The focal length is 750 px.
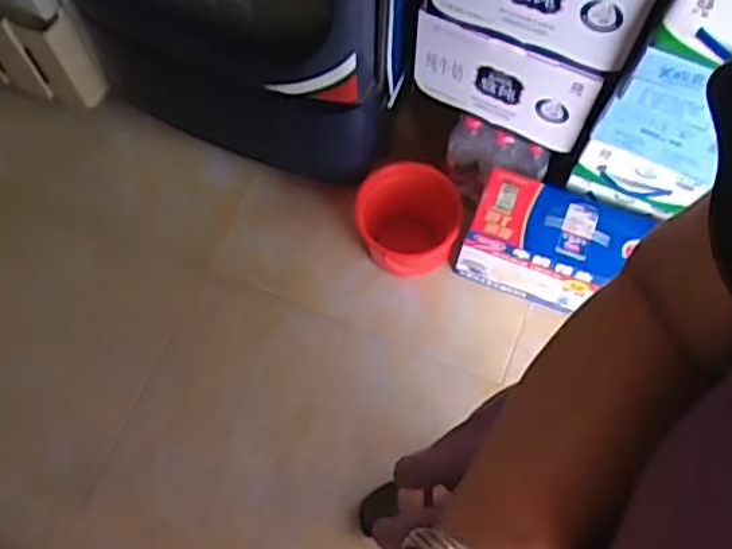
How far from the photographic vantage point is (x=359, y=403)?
131.6 centimetres

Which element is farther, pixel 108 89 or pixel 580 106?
pixel 108 89

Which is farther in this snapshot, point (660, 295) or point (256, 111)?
point (256, 111)

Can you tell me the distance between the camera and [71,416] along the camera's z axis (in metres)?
1.33

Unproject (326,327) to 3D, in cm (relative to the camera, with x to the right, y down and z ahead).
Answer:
(-7.1, 9.5, 135.0)

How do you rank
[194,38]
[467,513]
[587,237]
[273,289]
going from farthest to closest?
[273,289] → [587,237] → [194,38] → [467,513]

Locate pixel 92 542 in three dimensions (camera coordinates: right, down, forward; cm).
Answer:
(-42.6, 41.8, 117.3)

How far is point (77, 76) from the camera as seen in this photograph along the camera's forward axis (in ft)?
4.43

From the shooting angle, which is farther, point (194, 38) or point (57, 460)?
point (57, 460)

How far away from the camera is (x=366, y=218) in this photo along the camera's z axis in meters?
1.36

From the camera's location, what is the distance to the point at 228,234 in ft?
4.51

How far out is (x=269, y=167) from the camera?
1.34m

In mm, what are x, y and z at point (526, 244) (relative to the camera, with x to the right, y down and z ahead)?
(265, -50, 1240)

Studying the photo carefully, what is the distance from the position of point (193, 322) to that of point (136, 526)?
14.26 inches

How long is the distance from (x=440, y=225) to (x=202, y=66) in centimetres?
50.6

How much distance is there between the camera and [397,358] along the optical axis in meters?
1.34

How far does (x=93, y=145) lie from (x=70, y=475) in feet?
1.97

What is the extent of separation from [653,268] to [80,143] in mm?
1309

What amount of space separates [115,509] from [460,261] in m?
0.71

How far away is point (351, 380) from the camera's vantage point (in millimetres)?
1330

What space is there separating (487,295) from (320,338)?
12.30 inches

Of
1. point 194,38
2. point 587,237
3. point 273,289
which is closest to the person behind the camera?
point 194,38

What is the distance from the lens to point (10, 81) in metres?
1.42
